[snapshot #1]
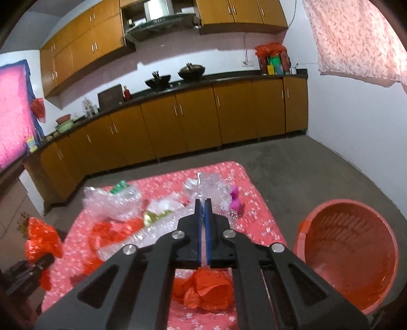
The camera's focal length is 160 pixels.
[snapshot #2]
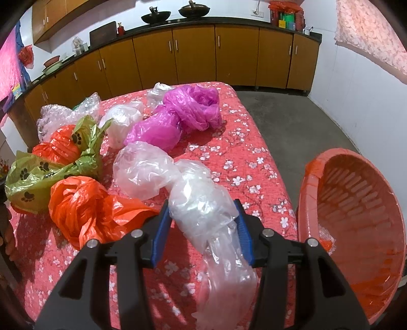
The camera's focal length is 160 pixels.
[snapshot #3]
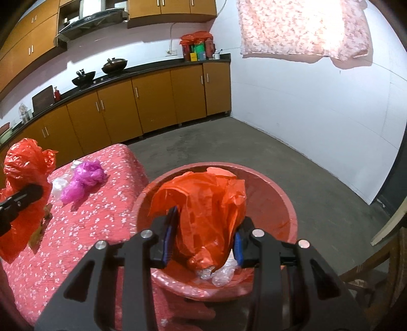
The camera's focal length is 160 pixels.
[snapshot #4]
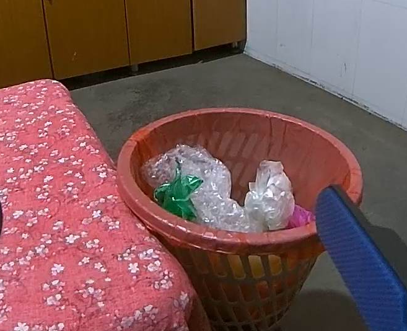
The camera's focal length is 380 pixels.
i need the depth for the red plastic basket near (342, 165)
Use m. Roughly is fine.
0.45 m

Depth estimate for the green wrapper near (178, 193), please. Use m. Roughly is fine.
0.42 m

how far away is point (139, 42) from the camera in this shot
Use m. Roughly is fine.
1.91 m

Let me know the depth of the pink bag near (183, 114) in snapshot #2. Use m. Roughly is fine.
0.17 m

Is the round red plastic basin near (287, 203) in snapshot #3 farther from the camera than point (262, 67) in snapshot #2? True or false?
false

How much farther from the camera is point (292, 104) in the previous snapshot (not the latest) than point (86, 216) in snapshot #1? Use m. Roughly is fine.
0.72 m

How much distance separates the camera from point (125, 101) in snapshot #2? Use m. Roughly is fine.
0.33 m

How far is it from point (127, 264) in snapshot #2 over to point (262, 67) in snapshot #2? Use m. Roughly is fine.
1.71 m

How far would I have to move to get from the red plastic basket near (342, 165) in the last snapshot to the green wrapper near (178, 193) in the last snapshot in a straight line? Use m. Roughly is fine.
0.20 m

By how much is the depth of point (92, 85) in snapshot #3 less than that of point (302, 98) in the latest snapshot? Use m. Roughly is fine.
0.60 m

